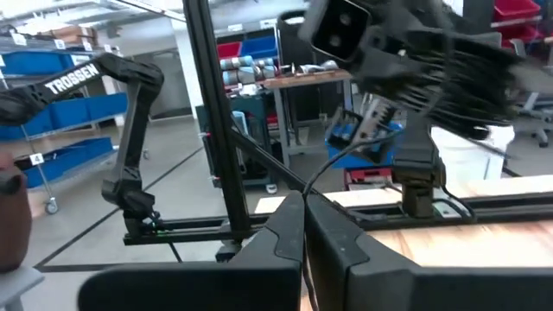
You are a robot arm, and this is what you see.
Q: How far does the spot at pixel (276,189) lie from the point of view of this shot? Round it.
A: About 252 cm from the camera.
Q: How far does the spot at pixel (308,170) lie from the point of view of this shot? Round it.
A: About 277 cm from the camera.
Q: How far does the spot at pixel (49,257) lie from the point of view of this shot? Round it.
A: About 206 cm from the camera.
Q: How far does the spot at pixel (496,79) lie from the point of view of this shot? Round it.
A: About 17 cm from the camera.
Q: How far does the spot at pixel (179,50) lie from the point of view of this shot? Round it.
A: About 513 cm from the camera.
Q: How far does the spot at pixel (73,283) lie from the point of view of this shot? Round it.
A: About 173 cm from the camera.
